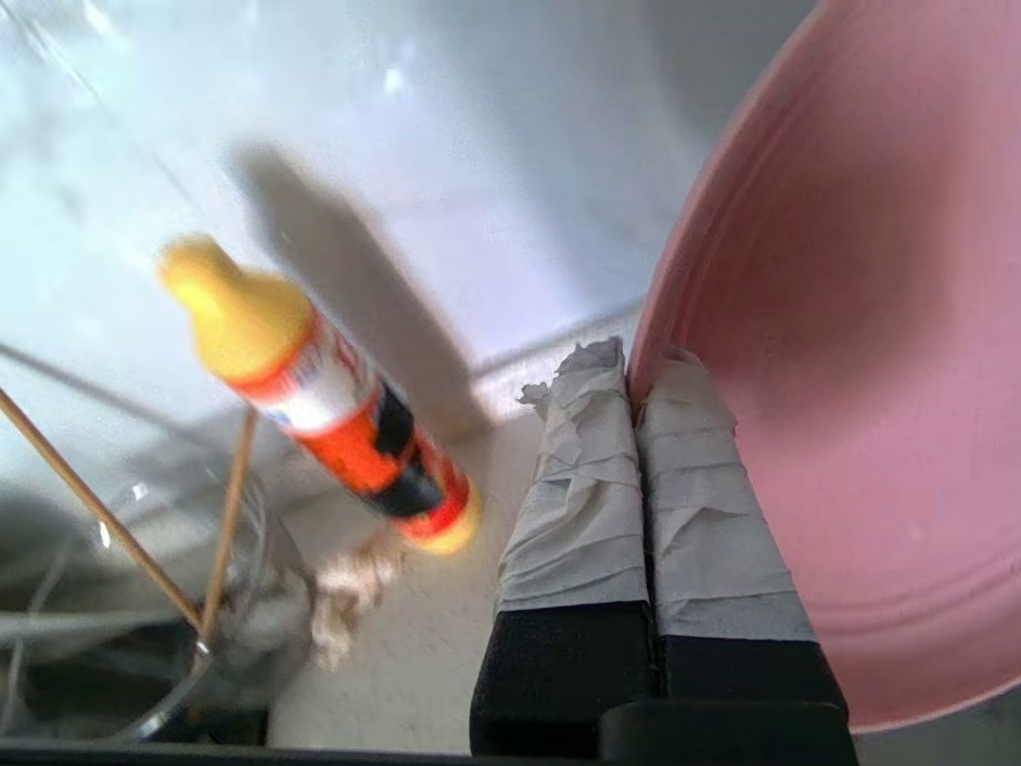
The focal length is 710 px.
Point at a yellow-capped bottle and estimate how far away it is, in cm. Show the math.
Position in the image: (271, 345)
Endpoints: (285, 431), (354, 350)
Size in pixels = sqrt((354 - 285)^2 + (431 - 350)^2) = 106 px
Actual size ≈ 5.1 cm
Distance = focal length * actual size / size in pixels = 710 * 5.1 / 106 = 34.2 cm
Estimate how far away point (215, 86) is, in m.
0.33
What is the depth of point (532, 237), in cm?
43.5
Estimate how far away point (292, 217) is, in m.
0.39
